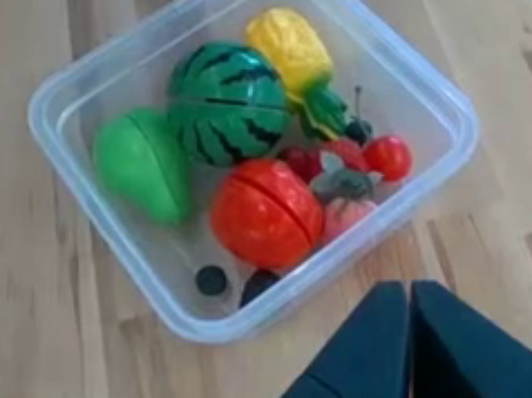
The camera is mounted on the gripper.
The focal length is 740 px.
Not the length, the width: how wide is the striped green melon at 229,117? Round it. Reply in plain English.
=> Somewhere near 6cm.
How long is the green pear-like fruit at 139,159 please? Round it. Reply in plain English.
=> close to 6cm
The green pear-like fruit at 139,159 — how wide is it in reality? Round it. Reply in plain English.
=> About 4cm.
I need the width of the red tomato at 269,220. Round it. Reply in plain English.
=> Roughly 5cm.
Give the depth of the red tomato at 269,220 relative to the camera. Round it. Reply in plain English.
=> That's 35cm.
